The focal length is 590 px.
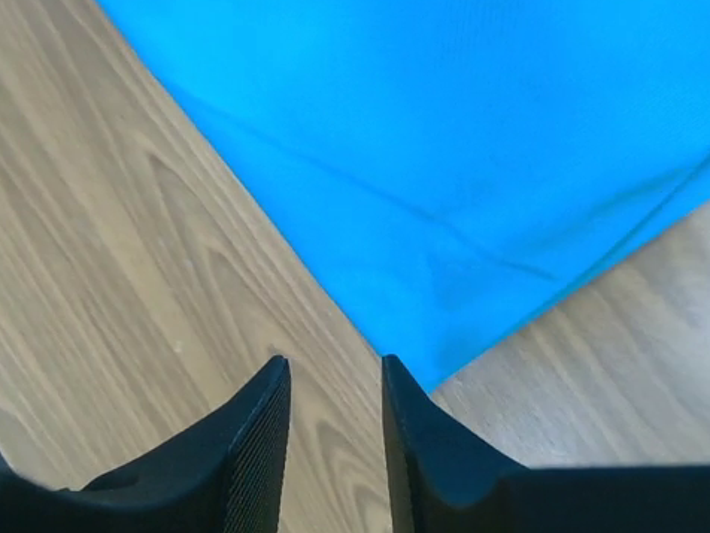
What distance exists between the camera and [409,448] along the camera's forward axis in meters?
0.088

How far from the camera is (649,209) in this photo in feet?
0.579

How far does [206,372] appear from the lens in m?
0.250

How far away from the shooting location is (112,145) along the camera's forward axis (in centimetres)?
24.4

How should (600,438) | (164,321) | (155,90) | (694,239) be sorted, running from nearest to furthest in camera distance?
(694,239)
(600,438)
(155,90)
(164,321)

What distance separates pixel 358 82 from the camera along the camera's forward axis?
0.200 metres

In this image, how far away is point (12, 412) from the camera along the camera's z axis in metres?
0.301

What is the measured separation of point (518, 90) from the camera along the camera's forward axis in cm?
18.3

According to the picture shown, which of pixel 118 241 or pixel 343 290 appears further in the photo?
pixel 118 241

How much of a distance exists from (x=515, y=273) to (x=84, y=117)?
0.185 meters

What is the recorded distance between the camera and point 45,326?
0.279 m

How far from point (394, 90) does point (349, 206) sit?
0.138 ft

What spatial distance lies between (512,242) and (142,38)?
0.158 meters

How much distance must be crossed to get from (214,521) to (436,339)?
0.475 feet

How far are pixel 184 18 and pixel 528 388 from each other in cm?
18.2

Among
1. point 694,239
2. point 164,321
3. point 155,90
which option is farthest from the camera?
point 164,321

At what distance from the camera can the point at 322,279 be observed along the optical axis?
221mm

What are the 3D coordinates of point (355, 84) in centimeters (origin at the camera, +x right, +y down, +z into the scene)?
(0.0, -6.1, 20.1)

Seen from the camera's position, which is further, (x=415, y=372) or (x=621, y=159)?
(x=415, y=372)

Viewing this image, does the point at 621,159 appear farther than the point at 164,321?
No

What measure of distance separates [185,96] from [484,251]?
0.126 metres

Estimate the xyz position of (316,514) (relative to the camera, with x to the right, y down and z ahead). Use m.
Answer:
(-0.016, 0.105, 0.245)

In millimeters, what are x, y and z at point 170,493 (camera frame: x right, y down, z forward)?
(-21, 26, 66)
